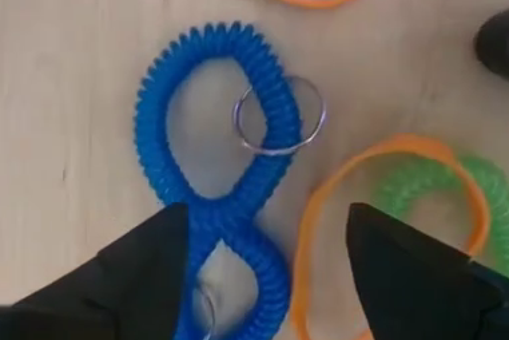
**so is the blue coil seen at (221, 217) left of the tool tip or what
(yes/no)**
yes

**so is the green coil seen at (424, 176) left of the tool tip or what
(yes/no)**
no

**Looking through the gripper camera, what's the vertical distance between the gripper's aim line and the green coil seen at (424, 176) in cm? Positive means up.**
0.8

